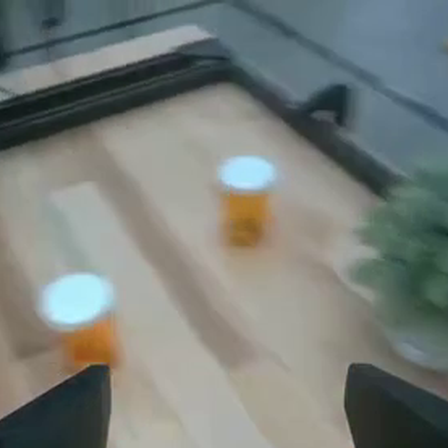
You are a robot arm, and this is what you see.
**Question:** Not the length, the width: how wide is the white cap at x=75, y=301? (in mm)
**Answer:** 48 millimetres

**Question:** How far from the camera would you say the white cap at x=75, y=301 is? (in mm)
**Answer:** Approximately 343 millimetres.

